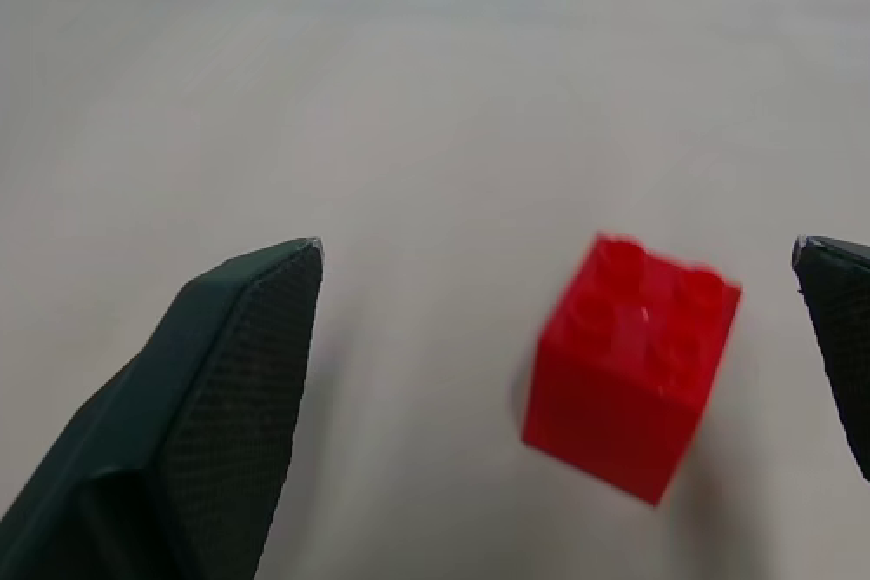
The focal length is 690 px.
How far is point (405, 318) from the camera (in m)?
0.162
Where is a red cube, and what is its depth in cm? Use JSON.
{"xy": [634, 362], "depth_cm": 11.9}
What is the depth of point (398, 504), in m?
0.129
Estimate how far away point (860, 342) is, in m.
0.085
